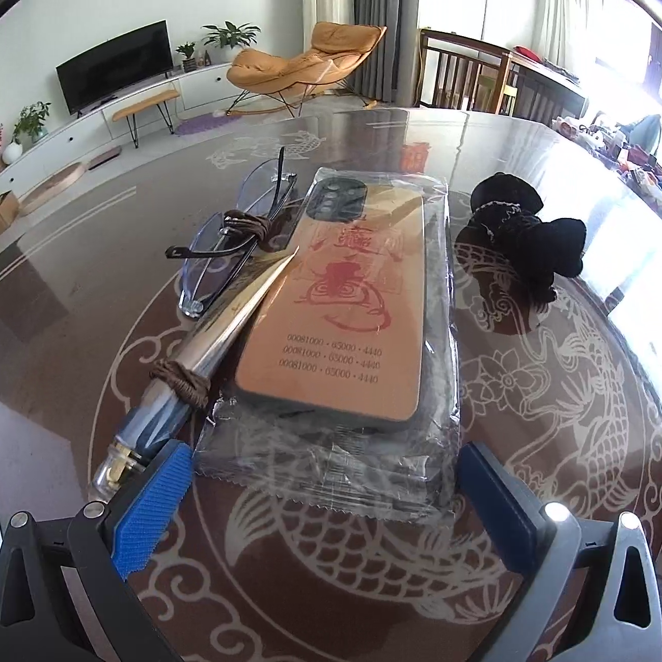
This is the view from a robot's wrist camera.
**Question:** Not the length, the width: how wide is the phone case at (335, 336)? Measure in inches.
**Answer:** Around 2.8 in, I'd say.

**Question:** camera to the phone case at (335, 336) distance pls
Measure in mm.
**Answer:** It's roughly 128 mm from the lens.

